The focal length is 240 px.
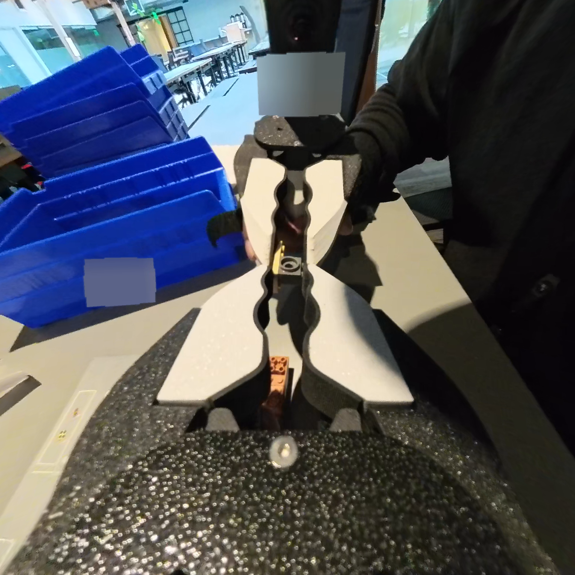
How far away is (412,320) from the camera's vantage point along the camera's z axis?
0.21m

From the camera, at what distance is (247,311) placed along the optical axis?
3.62 inches

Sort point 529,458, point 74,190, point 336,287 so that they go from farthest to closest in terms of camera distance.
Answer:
point 74,190 > point 529,458 > point 336,287

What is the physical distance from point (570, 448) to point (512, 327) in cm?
8.0

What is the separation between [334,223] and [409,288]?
0.13 meters

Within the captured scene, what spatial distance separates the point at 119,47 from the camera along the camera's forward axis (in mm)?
4692

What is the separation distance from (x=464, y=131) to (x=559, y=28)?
93mm

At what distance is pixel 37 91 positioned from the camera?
0.42m

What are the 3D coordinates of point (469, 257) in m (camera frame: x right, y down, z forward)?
(0.191, -0.032, 0.254)

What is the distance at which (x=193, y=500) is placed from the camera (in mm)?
43

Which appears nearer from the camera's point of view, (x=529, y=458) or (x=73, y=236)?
(x=529, y=458)

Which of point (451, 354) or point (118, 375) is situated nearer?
point (451, 354)

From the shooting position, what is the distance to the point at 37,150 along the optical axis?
0.48 metres

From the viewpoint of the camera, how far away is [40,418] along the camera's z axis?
21.5 centimetres

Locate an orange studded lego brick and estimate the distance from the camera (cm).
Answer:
[278,372], 18.7 cm

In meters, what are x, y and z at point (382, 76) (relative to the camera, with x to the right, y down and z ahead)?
(1.609, -3.587, 4.096)

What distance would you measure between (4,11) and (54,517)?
793.9 cm

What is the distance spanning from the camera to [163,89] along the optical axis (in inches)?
21.74
